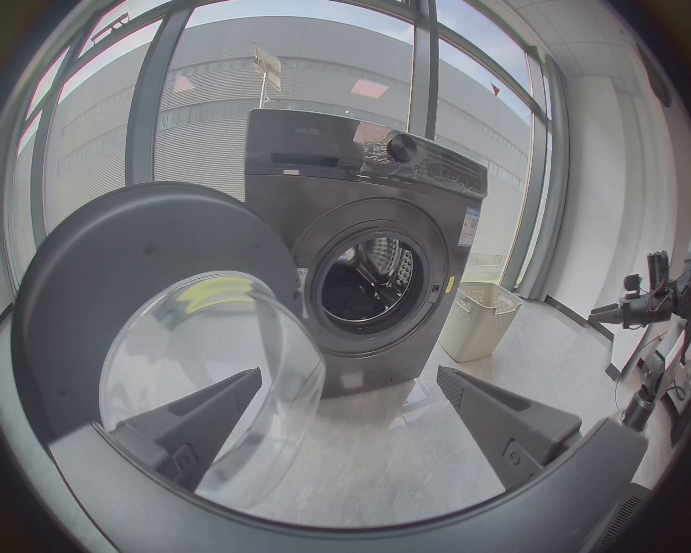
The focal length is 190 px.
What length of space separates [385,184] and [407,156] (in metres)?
0.076

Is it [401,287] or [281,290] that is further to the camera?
[401,287]

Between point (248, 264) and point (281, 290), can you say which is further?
point (281, 290)

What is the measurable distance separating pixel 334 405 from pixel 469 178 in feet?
2.727

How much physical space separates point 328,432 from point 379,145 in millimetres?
802

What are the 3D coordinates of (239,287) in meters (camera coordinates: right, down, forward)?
(-0.125, 0.013, 0.205)

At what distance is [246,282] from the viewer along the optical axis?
0.704ft

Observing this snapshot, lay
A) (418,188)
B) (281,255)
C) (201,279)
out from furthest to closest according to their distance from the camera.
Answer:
(418,188) → (281,255) → (201,279)

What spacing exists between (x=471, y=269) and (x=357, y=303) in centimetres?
135.9

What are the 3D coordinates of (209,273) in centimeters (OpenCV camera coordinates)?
(-13.3, -0.3, 15.9)

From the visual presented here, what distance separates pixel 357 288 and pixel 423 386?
52.5 cm

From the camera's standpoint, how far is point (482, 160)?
100.5 centimetres

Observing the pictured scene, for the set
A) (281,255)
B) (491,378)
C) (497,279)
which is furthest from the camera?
(497,279)

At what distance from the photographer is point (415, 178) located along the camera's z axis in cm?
35.2

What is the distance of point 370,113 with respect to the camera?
2.628 feet

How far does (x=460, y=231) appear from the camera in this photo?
17.68 inches

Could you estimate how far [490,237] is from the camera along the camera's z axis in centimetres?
134.9

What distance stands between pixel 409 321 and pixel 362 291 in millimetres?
196

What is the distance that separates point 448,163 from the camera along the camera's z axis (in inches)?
14.17

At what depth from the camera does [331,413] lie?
574mm

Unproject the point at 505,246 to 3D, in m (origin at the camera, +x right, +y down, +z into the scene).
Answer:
(1.553, -0.294, 1.452)

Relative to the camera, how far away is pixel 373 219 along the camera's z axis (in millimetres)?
383

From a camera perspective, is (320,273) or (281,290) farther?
(320,273)
